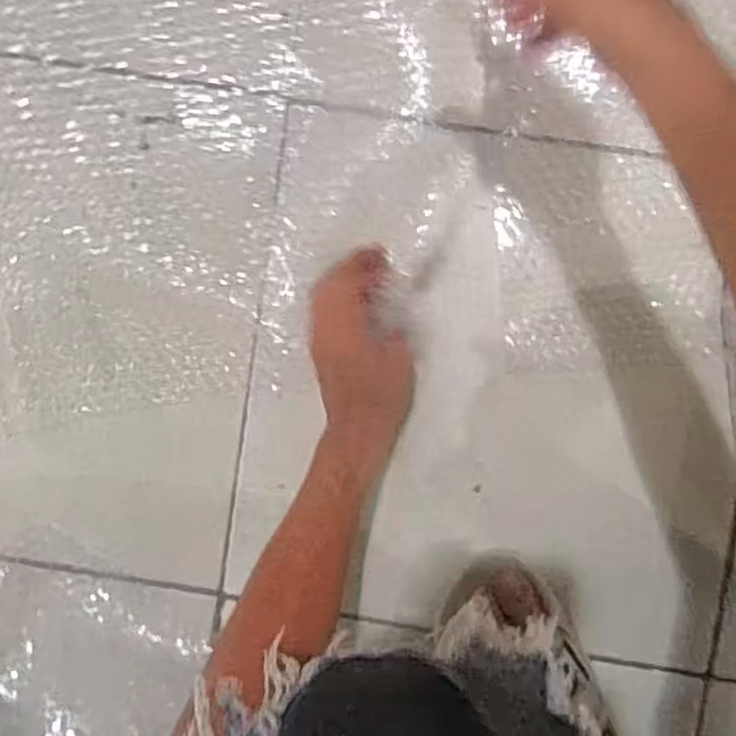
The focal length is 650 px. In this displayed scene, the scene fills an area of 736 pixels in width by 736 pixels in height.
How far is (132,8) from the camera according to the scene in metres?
0.497

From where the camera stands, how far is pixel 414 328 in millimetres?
512

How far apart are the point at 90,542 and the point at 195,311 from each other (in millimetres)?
210

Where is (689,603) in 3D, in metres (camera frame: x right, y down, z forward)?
(0.259, 0.188, 0.520)

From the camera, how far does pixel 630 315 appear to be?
19.44 inches

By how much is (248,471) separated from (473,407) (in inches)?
7.40

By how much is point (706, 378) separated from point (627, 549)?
149 millimetres

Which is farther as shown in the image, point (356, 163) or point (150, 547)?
point (150, 547)

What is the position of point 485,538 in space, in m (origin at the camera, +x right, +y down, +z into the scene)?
(0.096, 0.135, 0.525)

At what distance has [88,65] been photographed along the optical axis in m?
0.510

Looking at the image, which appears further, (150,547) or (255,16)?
(150,547)

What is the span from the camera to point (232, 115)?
0.504 meters

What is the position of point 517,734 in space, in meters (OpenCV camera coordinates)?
(0.048, 0.114, 0.209)

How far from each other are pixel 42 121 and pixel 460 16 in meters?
0.334

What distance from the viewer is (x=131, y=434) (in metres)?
0.543

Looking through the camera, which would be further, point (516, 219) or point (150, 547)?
point (150, 547)

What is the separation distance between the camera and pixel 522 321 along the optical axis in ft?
1.654

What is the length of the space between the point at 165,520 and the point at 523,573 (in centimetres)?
29.0

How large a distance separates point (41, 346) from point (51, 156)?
0.151m

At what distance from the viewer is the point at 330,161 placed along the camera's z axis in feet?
1.632

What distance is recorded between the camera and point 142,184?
1.703 ft
